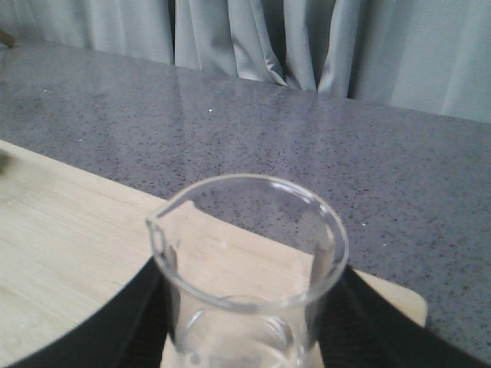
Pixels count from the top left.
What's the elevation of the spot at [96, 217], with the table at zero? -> ~0.019 m
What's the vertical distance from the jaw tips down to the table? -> ~0.070 m
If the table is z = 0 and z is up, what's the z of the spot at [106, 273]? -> ~0.019 m
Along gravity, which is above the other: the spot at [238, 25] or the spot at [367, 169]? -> the spot at [238, 25]
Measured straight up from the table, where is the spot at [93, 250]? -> ~0.019 m
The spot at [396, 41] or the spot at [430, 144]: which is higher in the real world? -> the spot at [396, 41]
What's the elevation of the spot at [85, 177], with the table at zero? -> ~0.019 m
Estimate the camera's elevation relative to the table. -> ~0.157 m
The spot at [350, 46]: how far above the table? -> ~0.063 m
